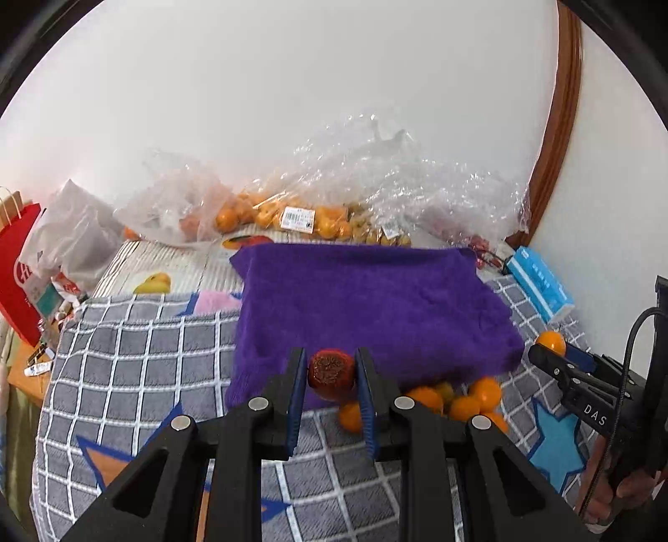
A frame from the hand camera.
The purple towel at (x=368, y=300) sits 0.32 m from the camera.
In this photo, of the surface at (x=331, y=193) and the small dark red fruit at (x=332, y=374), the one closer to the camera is the small dark red fruit at (x=332, y=374).
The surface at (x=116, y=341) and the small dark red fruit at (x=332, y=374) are 0.26 m apart.
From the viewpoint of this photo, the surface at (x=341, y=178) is 0.41 m away.
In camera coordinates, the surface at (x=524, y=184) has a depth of 0.53 m.
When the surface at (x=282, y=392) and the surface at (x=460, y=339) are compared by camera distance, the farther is the surface at (x=460, y=339).
